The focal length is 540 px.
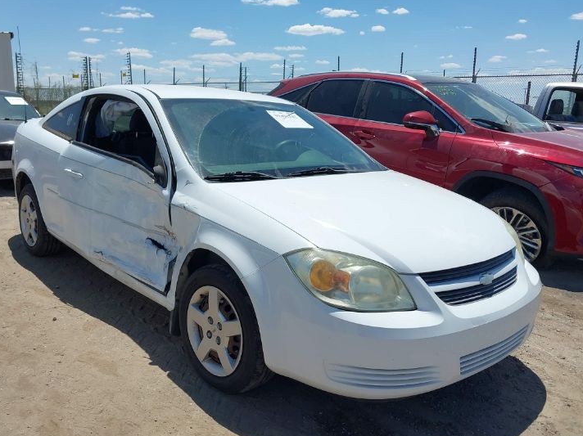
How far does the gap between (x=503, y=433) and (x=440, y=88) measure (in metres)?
3.95

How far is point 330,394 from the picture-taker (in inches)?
114

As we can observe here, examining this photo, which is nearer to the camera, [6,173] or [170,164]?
[170,164]

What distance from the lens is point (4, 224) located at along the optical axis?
19.9 ft

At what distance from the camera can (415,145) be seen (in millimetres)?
5481

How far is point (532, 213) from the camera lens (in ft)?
15.8

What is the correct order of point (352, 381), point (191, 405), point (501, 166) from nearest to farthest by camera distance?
1. point (352, 381)
2. point (191, 405)
3. point (501, 166)

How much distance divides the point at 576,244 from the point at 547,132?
1.47 m

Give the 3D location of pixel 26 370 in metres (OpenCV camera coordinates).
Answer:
(-1.50, 0.86, 3.00)

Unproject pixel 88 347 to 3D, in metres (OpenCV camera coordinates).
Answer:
(-1.26, 0.80, 3.30)

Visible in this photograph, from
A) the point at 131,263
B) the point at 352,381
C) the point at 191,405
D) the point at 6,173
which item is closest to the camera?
the point at 352,381

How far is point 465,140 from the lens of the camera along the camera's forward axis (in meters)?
5.22

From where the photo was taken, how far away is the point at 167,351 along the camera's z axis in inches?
129

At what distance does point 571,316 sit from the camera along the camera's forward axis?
4.11 metres

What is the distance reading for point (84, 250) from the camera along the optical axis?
3844 mm

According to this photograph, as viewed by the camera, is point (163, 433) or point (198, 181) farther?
point (198, 181)

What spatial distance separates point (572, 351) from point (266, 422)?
7.15 ft

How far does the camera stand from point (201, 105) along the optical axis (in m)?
3.56

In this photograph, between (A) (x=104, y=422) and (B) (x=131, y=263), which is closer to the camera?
(A) (x=104, y=422)

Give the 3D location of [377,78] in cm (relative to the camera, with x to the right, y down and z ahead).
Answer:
(97, -156, 604)

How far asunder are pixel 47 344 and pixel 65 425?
0.93 metres

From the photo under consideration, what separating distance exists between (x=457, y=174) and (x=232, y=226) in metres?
3.24

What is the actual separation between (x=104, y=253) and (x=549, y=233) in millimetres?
3678
